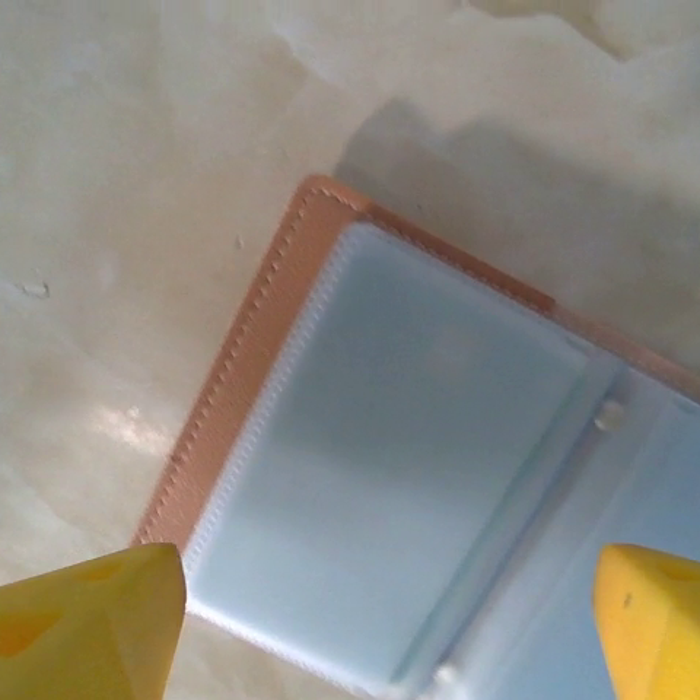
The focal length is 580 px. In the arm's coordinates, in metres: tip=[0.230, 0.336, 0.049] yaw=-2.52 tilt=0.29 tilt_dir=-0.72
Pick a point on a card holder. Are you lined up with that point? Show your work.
Card holder: at (401, 467)
Spot straight below the gripper: (398, 496)
Offset right in the picture ≈ 0.001 m
Offset up in the picture ≈ 0.007 m
Picture right, in the arm's axes = (cos(yaw), sin(yaw)) = (cos(-2.52), sin(-2.52)) = (-0.813, -0.582)
Picture up, in the arm's axes = (-sin(yaw), cos(yaw)) = (0.582, -0.813)
Move = offset right × picture right + offset up × picture up = 0.001 × (-0.813, -0.582) + 0.007 × (0.582, -0.813) = (0.003, -0.006) m
New position = tip + move = (0.230, 0.336) + (0.003, -0.006) = (0.233, 0.330) m
Distance to move = √(0.003² + (-0.006)²) = 0.007 m
Lined up (within 0.02 m)? 0.007 < 0.02, so yes
